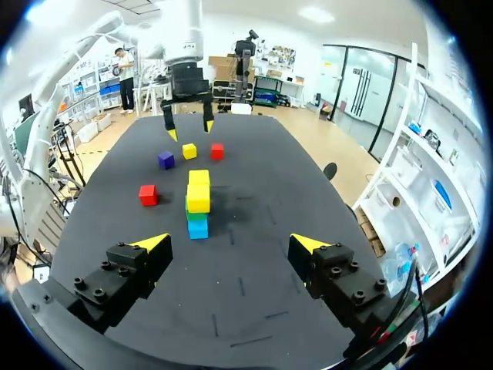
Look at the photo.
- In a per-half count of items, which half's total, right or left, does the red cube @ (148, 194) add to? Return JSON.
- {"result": "left"}
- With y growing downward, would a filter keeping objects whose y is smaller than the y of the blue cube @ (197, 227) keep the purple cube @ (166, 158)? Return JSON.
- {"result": "yes"}
